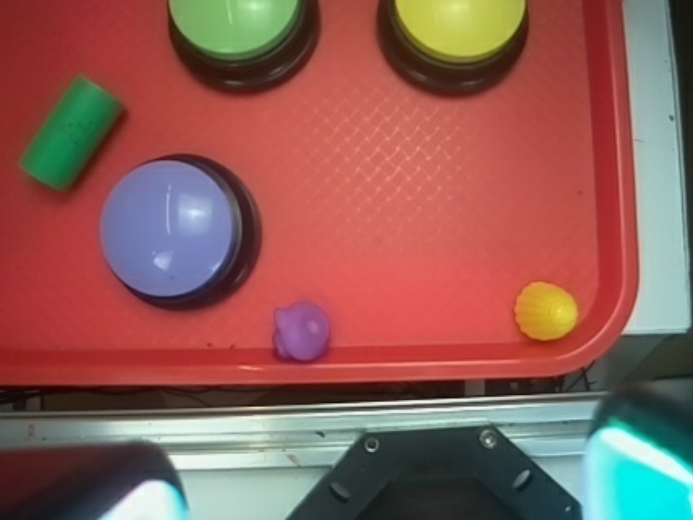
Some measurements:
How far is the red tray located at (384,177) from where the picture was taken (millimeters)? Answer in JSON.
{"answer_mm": 310}
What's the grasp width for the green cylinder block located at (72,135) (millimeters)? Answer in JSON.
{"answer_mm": 30}
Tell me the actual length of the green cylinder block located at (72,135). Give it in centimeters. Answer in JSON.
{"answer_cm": 6.2}
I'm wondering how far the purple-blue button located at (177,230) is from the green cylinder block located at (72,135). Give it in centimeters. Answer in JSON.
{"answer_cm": 8.4}
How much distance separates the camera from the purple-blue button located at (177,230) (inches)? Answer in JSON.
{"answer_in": 10.9}
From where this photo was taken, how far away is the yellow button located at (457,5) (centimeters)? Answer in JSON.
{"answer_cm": 28.0}
